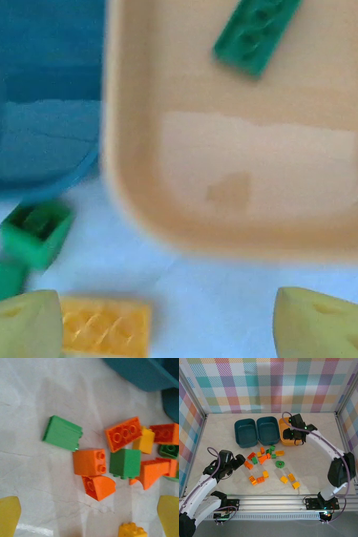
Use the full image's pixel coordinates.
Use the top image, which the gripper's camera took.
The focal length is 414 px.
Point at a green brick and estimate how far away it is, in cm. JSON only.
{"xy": [261, 18], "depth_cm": 23.7}
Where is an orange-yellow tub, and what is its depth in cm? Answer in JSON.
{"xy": [270, 175], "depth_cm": 25.1}
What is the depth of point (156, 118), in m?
0.266
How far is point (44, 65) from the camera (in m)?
0.288
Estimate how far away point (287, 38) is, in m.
0.259
